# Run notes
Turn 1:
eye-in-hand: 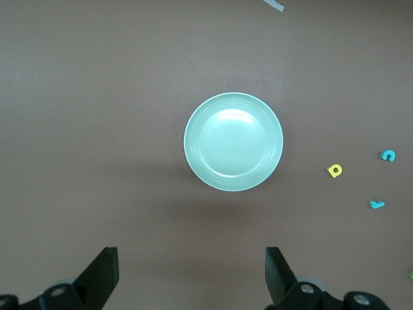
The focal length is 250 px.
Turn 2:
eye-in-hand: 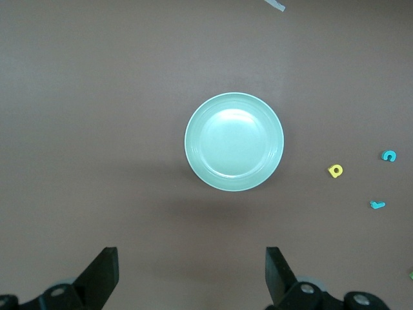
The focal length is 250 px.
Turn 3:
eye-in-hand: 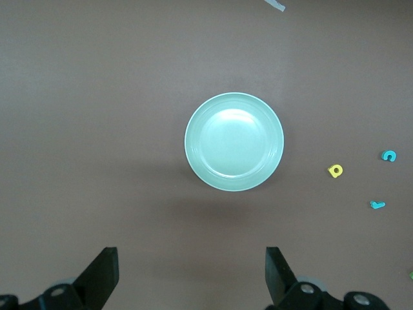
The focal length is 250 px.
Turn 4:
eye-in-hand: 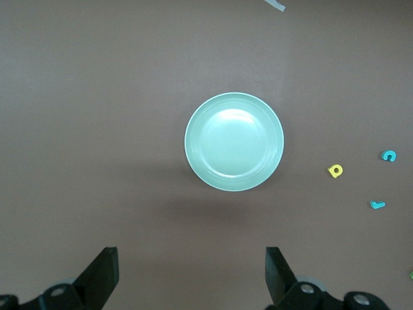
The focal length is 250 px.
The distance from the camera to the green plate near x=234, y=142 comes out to 51.6 centimetres.
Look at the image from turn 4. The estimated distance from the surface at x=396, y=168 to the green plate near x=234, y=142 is 34.5 centimetres.
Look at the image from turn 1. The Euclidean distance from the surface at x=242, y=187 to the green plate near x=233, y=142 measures 9.6 centimetres.
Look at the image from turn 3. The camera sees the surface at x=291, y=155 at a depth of 52.2 centimetres.
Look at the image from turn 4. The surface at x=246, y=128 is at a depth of 51.0 centimetres.
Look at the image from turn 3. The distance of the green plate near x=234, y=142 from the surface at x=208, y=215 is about 16.9 centimetres.
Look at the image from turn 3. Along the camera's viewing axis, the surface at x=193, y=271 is 56.6 centimetres out.
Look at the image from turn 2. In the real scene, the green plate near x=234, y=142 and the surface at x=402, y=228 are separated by 40.9 centimetres, point to point.
